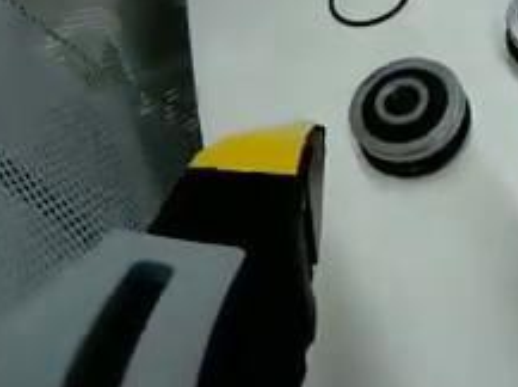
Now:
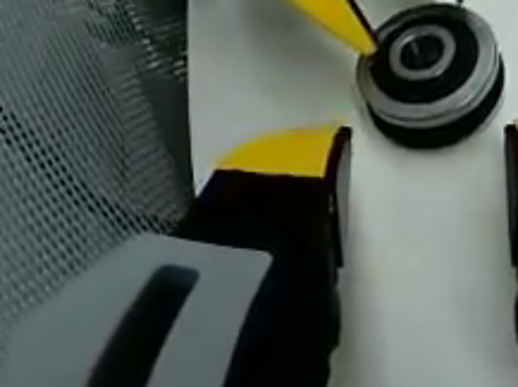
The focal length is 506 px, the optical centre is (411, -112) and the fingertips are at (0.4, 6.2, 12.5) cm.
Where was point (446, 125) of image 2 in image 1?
[423, 159]
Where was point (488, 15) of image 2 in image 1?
[454, 67]
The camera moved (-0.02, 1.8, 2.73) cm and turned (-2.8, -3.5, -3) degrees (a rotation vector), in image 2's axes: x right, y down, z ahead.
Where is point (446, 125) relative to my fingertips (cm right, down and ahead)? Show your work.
In image 1: (423, 159)
Lens distortion: too large to triangulate
Estimated depth ~ 12.2 cm
Right of the camera ~ 0.9 cm
Down from the camera ~ 6.2 cm
From the fingertips = (right, down, depth) - fingertips = (0.9, 6.2, 12.2) - (0.4, 6.2, 12.5) = (0.5, 0.0, -0.3) cm
Between the fingers? yes
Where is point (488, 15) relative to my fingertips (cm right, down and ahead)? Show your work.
In image 1: (454, 67)
Lens distortion: too large to triangulate
Estimated depth ~ 16.5 cm
Right of the camera ~ 2.6 cm
Down from the camera ~ 4.3 cm
From the fingertips = (right, down, depth) - fingertips = (2.6, 4.3, 16.5) - (0.4, 6.2, 12.5) = (2.2, -1.9, 4.0) cm
Between the fingers? no
